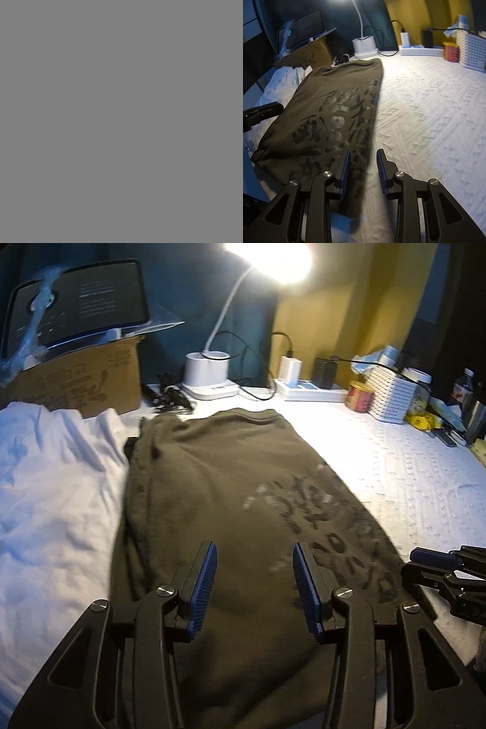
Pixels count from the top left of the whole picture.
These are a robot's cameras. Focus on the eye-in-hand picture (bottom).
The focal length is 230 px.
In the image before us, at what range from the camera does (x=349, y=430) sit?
1.268 feet

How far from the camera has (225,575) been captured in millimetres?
154

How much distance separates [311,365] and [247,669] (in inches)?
21.54

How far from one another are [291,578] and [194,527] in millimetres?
86

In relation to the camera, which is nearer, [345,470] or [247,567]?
[247,567]

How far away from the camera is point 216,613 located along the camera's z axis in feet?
0.428

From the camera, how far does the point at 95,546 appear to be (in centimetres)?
15.8

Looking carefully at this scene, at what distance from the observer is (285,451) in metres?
0.283

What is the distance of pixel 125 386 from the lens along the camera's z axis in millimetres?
310

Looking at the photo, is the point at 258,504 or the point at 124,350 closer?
the point at 258,504

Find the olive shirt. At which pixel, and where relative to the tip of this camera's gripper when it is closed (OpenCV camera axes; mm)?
(219,486), offset (-29, -36, 97)

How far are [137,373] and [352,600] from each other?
390 millimetres

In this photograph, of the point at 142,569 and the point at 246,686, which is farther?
the point at 142,569

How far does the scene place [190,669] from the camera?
9.8cm

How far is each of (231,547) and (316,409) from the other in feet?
1.217

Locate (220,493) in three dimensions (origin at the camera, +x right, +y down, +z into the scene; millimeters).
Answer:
(-22, 7, 219)

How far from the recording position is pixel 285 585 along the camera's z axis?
0.154m

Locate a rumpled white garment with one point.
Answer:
[32,486]

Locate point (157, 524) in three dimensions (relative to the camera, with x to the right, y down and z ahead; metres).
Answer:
(-0.067, 0.030, 0.170)
